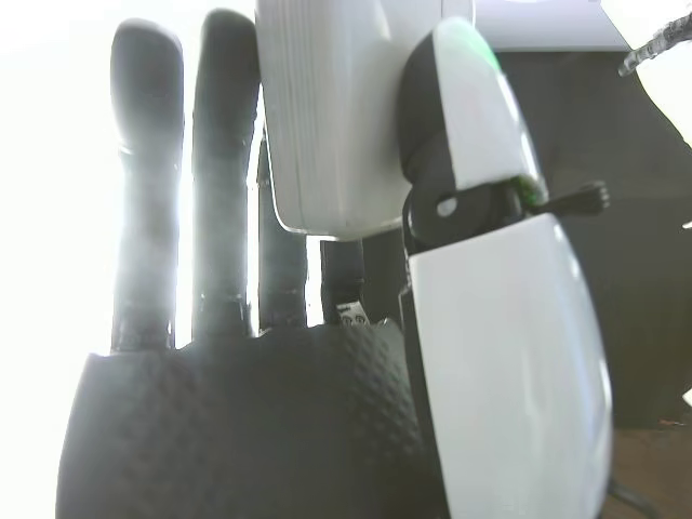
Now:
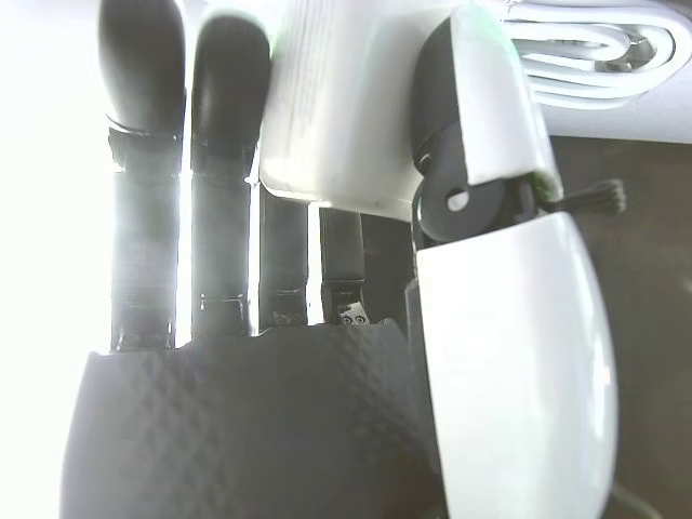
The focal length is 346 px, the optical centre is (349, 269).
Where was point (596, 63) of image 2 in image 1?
out of view
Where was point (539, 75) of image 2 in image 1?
out of view
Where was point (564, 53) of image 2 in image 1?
out of view
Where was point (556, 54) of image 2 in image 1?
out of view
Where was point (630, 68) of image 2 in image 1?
out of view
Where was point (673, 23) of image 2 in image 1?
out of view
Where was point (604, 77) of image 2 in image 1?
out of view
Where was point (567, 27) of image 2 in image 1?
out of view
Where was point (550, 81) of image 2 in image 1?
out of view
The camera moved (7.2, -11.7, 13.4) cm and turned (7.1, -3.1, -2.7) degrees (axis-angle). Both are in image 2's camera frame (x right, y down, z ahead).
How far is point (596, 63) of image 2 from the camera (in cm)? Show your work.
Match in image 1: out of view, so can't triangulate
Depth by eye ≈ 19.0 cm
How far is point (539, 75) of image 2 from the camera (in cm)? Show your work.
Match in image 1: out of view, so can't triangulate
Depth by eye ≈ 19.7 cm
